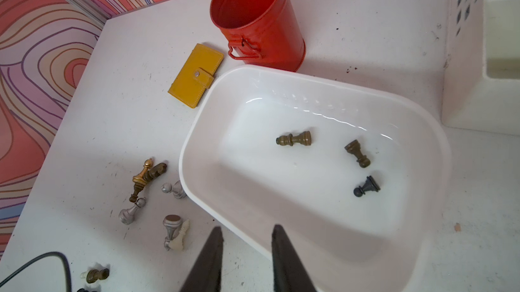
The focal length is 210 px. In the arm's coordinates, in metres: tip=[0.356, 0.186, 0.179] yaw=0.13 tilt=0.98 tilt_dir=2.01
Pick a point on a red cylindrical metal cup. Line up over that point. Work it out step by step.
Red cylindrical metal cup: pixel (251, 8)
Going straight down, the gripper lands at: (313, 229)
Gap right in the picture: about -0.044 m
Gap up in the picture: about 0.266 m
Picture right, in the arm's axes = (cos(yaw), sin(yaw)) = (cos(0.13), sin(0.13)) = (0.992, 0.130)
Picture up, in the arm's axes = (-sin(yaw), cos(yaw)) = (-0.130, 0.992)
Move = gap right * picture right + gap up * picture up = -0.044 * (0.992, 0.130) + 0.266 * (-0.130, 0.992) = (-0.078, 0.258) m
Goal = tip + move = (0.356, 0.186) + (-0.078, 0.258) = (0.278, 0.444) m
Length of the move = sqrt((-0.078)^2 + 0.258^2) = 0.270 m
Already lined up (within 0.02 m)? 0.270 >= 0.02, so no
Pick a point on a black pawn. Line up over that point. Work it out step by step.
Black pawn: pixel (370, 186)
Going straight down, the gripper lands at: (313, 229)
Gap right in the picture: about 0.064 m
Gap up in the picture: about 0.039 m
Picture right, in the arm's axes = (cos(yaw), sin(yaw)) = (cos(0.13), sin(0.13)) = (0.992, 0.130)
Picture up, in the arm's axes = (-sin(yaw), cos(yaw)) = (-0.130, 0.992)
Move = gap right * picture right + gap up * picture up = 0.064 * (0.992, 0.130) + 0.039 * (-0.130, 0.992) = (0.058, 0.047) m
Goal = tip + move = (0.356, 0.186) + (0.058, 0.047) = (0.414, 0.233) m
Length of the move = sqrt(0.058^2 + 0.047^2) = 0.075 m
Already lined up (within 0.02 m)? 0.075 >= 0.02, so no
